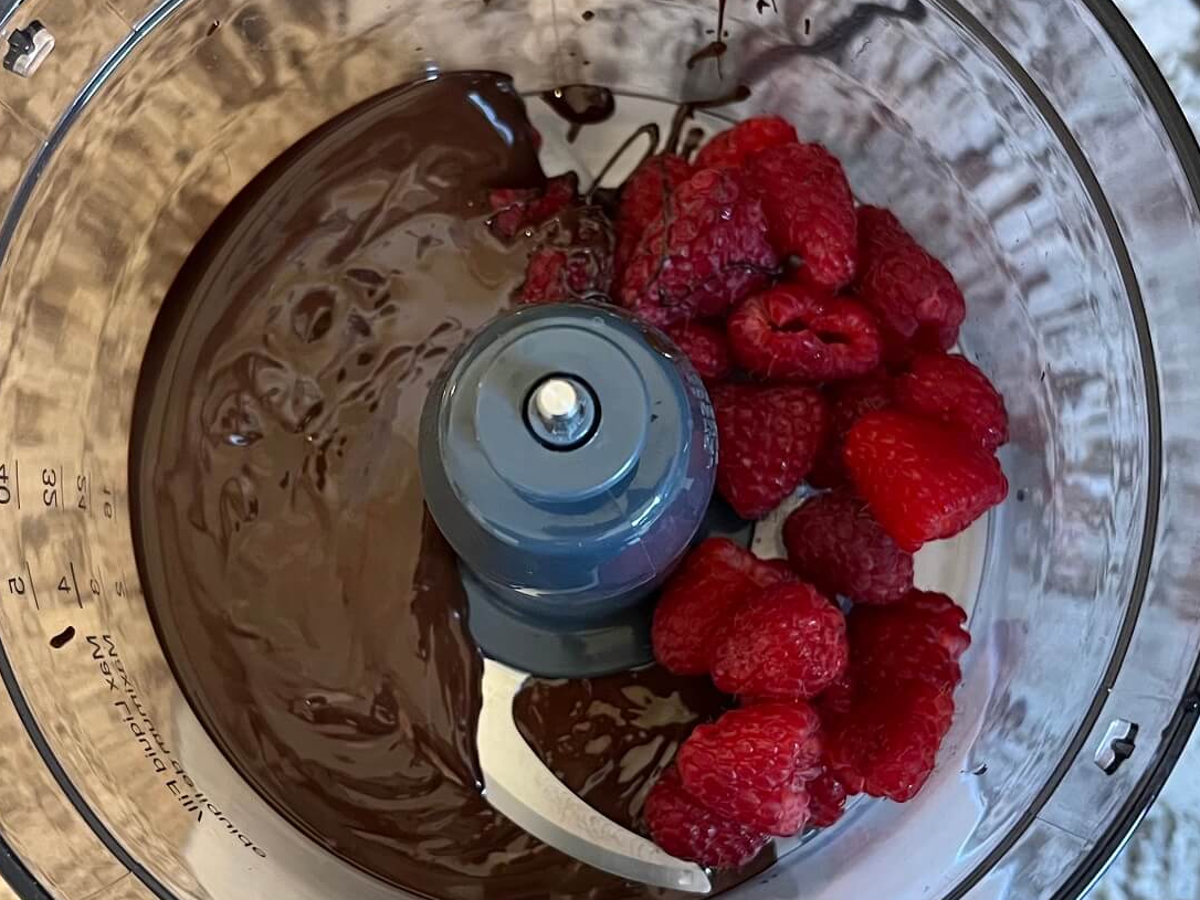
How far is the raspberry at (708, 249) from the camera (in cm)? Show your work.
Edge pixels: (626, 308), (758, 199)
Real span ≈ 2.6 cm
Apparent span = √((758 - 626)² + (308 - 199)²) = 171 px
Focal length ≈ 1560 px
Depth = focal length · real span / apparent span = 1560 · 2.6 / 171 = 23.7 cm
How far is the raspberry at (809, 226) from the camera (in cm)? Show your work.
Edge pixels: (784, 143), (840, 291)
Real span ≈ 2.4 cm
Apparent span = √((840 - 784)² + (291 - 143)²) = 158 px
Depth = focal length · real span / apparent span = 1560 · 2.4 / 158 = 23.7 cm
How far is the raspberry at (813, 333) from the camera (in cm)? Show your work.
Edge pixels: (727, 328), (881, 339)
Real span ≈ 2.3 cm
Apparent span = √((881 - 727)² + (339 - 328)²) = 154 px
Depth = focal length · real span / apparent span = 1560 · 2.3 / 154 = 23.3 cm
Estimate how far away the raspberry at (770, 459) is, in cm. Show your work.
Edge pixels: (757, 383), (757, 520)
Real span ≈ 2.1 cm
Apparent span = 520 - 383 = 137 px
Depth = focal length · real span / apparent span = 1560 · 2.1 / 137 = 23.9 cm
